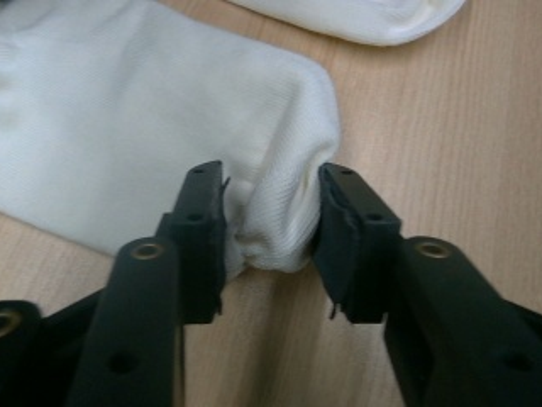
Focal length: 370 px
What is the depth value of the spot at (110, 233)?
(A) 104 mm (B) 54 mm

(A)

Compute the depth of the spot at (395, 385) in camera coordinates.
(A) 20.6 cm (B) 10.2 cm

(B)

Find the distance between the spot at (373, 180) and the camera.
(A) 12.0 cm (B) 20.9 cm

(A)

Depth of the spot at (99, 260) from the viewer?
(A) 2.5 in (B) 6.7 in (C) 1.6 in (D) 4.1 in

(D)

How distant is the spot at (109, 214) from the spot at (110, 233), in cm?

0.6 cm

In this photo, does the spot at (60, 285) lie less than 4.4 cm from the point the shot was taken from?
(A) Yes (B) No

(B)

